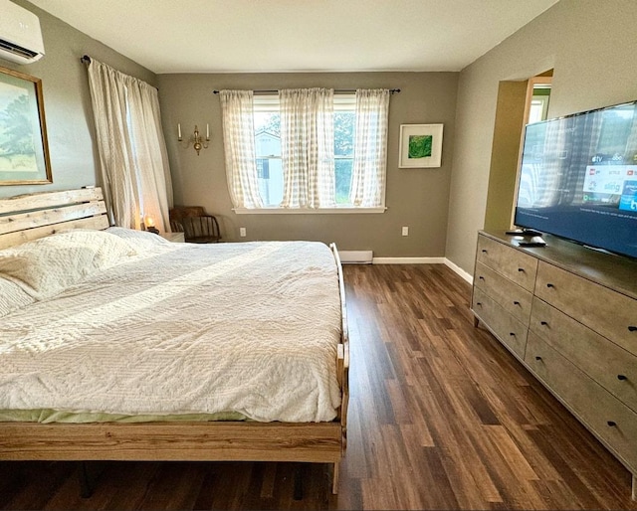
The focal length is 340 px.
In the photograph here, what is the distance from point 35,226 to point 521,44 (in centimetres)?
412

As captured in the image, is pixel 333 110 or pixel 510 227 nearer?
pixel 510 227

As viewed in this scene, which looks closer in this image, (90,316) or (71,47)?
(90,316)

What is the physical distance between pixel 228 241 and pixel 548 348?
3894 millimetres

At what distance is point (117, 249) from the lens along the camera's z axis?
8.39 feet

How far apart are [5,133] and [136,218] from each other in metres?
1.46

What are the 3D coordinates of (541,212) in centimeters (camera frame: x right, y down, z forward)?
(152, -30, 233)

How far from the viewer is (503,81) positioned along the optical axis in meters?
3.32

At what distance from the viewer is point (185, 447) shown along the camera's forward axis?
1.35 m

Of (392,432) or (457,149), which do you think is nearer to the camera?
(392,432)

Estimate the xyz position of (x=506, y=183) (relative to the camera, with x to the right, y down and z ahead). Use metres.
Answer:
(1.93, -0.74, 3.52)

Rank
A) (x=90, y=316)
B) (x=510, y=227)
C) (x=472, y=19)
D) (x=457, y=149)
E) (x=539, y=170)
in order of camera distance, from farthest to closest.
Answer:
(x=457, y=149), (x=510, y=227), (x=472, y=19), (x=539, y=170), (x=90, y=316)

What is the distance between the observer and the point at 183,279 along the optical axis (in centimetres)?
215

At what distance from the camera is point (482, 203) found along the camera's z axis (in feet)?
12.0

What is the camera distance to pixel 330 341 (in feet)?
4.58

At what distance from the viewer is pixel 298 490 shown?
1393 mm

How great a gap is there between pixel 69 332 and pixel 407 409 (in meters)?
1.72

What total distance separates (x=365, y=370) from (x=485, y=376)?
780 millimetres

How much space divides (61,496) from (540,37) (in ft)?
13.6

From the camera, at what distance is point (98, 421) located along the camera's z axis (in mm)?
1313

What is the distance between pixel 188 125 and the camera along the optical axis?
4.43 meters

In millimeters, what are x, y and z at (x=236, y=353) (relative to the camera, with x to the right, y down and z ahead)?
(-315, 376, 1312)

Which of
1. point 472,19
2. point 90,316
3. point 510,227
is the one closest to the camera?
point 90,316
